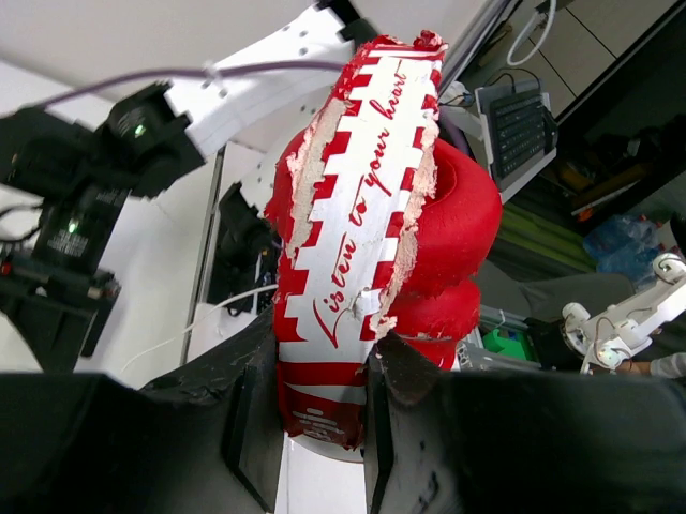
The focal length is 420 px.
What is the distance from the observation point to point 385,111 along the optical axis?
106 millimetres

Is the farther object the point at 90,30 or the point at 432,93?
the point at 90,30

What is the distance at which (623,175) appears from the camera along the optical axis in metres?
3.864

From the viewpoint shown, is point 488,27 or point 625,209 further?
point 625,209

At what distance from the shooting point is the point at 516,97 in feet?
2.511

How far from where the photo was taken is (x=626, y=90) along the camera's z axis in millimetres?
2969

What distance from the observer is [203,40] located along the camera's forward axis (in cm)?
70.8

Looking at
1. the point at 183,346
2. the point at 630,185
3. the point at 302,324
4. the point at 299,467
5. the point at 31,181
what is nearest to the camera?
the point at 299,467

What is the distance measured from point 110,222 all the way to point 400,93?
0.389 m

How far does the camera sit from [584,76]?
292.1cm

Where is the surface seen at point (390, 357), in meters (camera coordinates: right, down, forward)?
(0.011, 0.021, 0.094)

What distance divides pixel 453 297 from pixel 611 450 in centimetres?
10.7

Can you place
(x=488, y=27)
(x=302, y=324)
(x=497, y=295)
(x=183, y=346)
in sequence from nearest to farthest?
(x=302, y=324), (x=183, y=346), (x=488, y=27), (x=497, y=295)

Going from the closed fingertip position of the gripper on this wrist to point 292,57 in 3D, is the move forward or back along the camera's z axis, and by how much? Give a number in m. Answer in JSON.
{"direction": "forward", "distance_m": 0.241}

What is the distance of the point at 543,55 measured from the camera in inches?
126.66

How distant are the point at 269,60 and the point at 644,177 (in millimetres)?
4358

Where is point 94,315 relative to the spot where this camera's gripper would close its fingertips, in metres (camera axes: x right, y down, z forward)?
(-0.228, 0.035, 0.244)

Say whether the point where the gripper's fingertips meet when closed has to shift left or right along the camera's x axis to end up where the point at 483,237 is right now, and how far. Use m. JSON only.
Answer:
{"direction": "right", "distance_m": 0.048}

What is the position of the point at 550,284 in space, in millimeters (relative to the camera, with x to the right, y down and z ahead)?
(907, 103, 1832)

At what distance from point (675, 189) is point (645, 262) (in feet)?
2.499

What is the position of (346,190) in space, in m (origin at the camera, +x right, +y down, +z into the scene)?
(0.001, -0.017, 0.100)

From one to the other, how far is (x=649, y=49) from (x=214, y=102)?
133.69 inches

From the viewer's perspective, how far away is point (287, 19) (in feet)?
2.260

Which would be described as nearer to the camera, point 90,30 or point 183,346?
point 183,346

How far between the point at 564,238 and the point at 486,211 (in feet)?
13.639

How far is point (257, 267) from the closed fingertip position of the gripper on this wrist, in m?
0.557

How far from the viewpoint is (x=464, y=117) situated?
2.846ft
